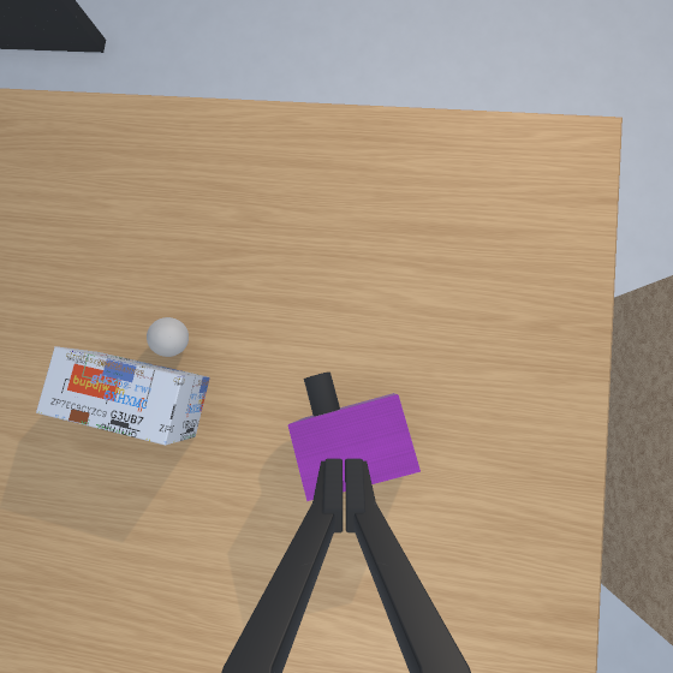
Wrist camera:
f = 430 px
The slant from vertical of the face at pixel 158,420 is 90°.
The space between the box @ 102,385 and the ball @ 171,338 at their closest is 0.9 cm.
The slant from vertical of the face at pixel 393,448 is 90°.
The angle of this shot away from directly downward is 9°.
